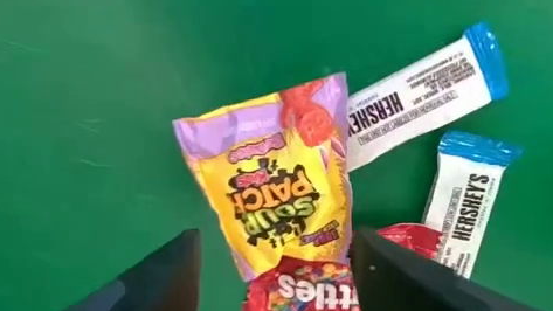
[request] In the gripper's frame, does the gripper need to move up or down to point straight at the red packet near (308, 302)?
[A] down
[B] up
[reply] [A] down
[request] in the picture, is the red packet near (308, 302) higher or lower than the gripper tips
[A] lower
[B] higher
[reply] [A] lower
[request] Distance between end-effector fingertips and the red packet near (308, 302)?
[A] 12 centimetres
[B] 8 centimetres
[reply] [B] 8 centimetres
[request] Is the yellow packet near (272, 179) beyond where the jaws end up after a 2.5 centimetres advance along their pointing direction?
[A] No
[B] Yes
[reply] [B] Yes
